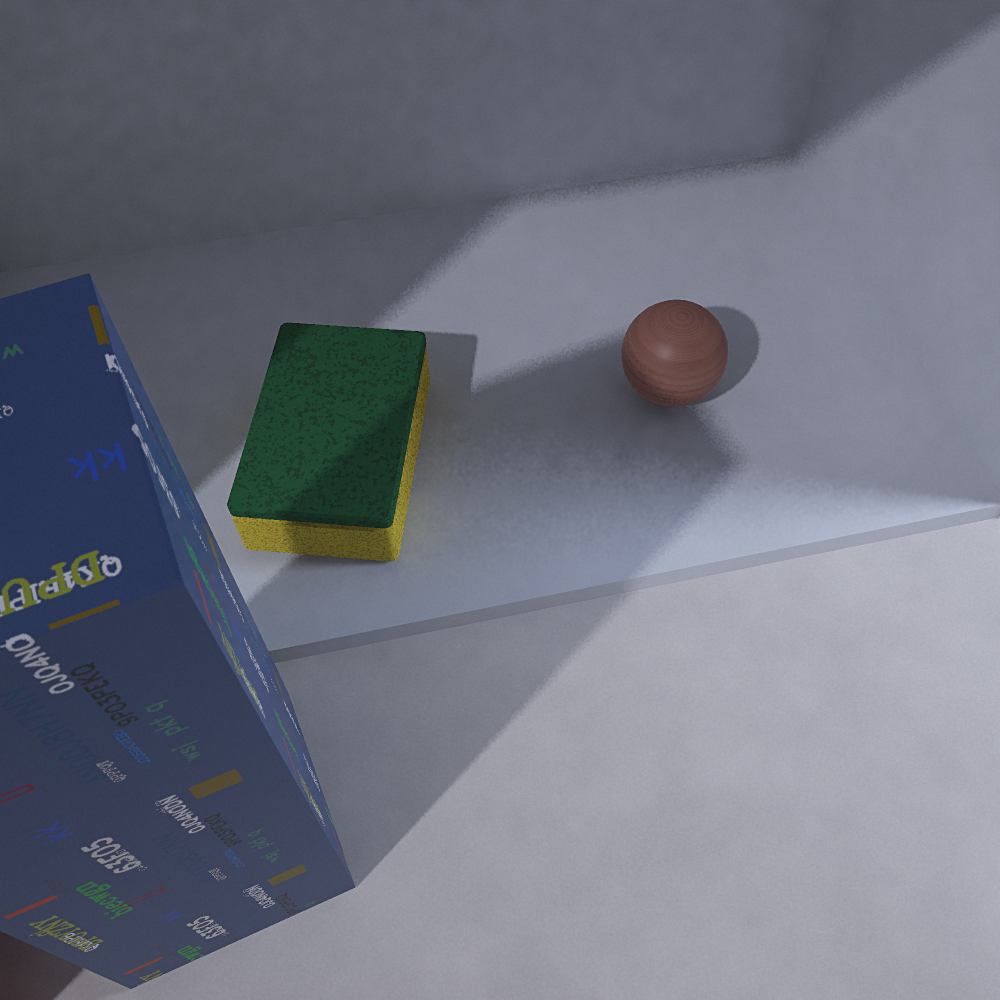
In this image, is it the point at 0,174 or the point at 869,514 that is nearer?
the point at 869,514

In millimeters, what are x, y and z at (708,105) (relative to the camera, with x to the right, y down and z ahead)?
(99, -187, 468)

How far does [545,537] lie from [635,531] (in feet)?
0.114

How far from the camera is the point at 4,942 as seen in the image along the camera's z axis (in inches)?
12.12

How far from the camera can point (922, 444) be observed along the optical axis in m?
0.400

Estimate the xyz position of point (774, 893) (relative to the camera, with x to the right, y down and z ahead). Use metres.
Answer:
(0.088, 0.126, 0.314)

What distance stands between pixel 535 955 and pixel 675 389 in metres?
0.209

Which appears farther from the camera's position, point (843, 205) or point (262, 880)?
point (843, 205)

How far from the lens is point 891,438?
1.318 feet

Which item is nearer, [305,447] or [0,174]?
[305,447]

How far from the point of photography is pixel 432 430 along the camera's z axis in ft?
1.330

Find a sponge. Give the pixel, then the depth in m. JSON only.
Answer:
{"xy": [333, 443], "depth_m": 0.364}

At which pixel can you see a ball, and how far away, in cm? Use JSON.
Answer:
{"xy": [674, 353], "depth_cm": 37.8}

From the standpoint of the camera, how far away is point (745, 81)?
0.461m

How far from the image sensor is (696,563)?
37.0cm

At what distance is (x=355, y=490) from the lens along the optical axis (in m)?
0.352

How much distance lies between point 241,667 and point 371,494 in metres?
0.161

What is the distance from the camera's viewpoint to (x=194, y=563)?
177 millimetres

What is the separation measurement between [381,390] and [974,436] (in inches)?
9.37
